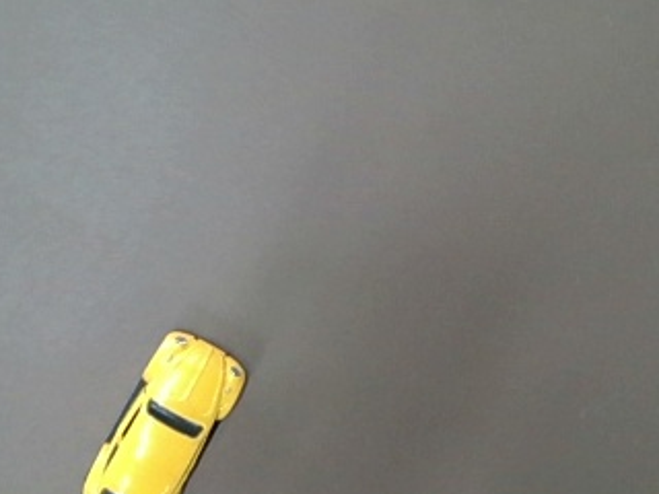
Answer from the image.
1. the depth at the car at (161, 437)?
14.7 inches
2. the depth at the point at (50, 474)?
15.6 inches
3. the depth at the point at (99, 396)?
15.7 inches
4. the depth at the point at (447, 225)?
16.7 inches
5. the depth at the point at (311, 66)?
16.3 inches
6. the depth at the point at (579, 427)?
17.2 inches
